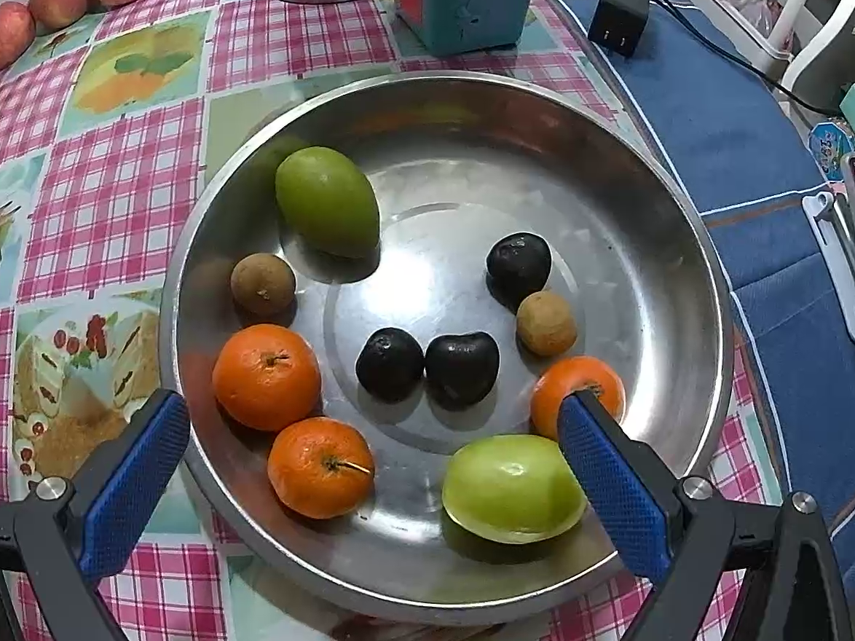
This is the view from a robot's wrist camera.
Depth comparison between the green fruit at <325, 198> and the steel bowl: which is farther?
the steel bowl
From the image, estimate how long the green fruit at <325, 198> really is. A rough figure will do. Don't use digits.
two inches
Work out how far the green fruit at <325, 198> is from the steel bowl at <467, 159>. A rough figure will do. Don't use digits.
three inches
